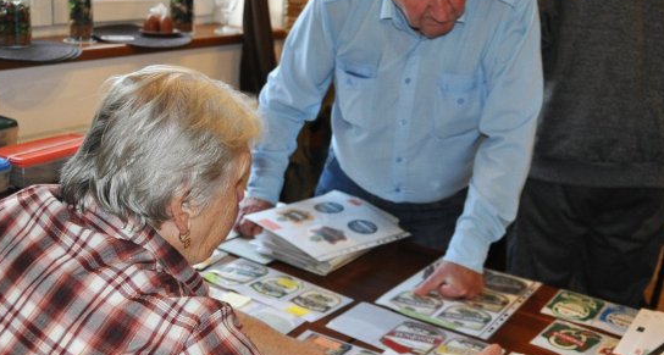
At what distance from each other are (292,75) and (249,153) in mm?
952

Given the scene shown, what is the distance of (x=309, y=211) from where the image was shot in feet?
6.41

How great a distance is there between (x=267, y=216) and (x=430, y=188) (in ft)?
1.47

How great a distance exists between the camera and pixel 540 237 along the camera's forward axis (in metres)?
2.45

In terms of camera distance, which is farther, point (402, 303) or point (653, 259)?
point (653, 259)

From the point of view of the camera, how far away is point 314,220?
1906 mm

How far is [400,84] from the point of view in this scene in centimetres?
197

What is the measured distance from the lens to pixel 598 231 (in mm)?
2442

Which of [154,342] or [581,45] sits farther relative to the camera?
[581,45]

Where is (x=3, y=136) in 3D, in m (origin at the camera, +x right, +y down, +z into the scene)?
(-0.85, -0.11, 2.12)

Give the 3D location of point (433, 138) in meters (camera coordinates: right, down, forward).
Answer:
(0.25, -0.10, 2.01)

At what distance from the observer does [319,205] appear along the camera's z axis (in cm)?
200

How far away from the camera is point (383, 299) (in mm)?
1650

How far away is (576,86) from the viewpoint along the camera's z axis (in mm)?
2307

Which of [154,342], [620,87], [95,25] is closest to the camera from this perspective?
[154,342]

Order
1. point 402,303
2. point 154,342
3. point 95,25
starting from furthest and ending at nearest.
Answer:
1. point 95,25
2. point 402,303
3. point 154,342

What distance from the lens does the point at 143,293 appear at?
0.98m

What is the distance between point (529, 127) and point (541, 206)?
0.66m

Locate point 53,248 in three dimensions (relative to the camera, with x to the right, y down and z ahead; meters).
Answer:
(-0.35, 0.09, 1.04)

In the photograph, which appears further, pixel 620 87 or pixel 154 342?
pixel 620 87

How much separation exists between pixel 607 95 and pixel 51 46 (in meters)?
1.62

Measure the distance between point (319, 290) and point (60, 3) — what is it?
1.48m

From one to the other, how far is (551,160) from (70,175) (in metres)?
1.64
